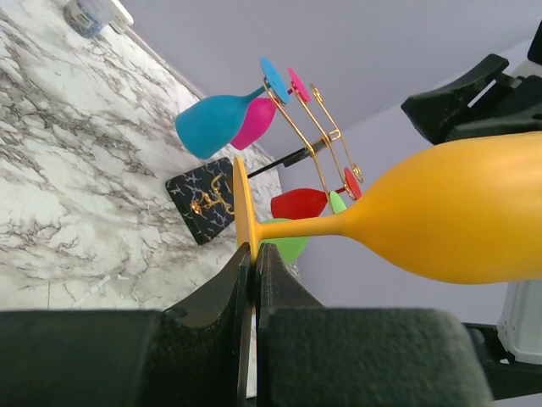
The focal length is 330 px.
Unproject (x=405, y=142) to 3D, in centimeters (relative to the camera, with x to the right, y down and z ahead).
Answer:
(40.0, -19.9, 101.0)

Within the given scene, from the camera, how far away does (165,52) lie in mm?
793

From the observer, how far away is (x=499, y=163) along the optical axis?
0.500ft

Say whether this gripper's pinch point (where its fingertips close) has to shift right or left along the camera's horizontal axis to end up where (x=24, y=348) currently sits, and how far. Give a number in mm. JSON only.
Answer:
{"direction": "left", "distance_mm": 17}

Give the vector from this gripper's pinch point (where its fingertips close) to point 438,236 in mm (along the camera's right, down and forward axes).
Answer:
(84, -5, 5)

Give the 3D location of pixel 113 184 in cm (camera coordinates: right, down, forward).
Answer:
(-24.8, -3.6, 50.9)

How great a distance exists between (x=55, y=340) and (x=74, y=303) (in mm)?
429

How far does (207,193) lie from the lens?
27.42 inches

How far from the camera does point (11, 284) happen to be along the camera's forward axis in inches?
13.41

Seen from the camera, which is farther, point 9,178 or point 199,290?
point 9,178

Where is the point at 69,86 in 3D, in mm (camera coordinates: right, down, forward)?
(-316, -188, 508)

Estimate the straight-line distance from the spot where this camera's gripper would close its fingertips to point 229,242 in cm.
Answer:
59.2

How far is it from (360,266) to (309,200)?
0.387 meters

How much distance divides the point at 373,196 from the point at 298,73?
823 mm

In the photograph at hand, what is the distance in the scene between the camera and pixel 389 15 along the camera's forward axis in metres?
0.804

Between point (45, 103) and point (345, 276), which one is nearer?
point (45, 103)

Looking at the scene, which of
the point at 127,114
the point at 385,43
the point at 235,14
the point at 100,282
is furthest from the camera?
the point at 385,43

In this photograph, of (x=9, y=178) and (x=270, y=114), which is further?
(x=270, y=114)

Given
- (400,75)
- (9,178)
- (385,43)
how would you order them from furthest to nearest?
(400,75)
(385,43)
(9,178)

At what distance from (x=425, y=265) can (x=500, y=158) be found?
61mm

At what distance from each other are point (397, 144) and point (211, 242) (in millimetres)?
671

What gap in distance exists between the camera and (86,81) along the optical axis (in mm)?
541

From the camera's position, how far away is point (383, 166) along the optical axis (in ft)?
3.344

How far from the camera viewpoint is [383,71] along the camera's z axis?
95.2 cm

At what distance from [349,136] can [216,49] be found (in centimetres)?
52.7

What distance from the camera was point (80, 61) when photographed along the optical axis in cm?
54.6

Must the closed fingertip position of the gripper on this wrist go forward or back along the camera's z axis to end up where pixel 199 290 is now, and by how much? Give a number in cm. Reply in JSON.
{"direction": "back", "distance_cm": 5.7}
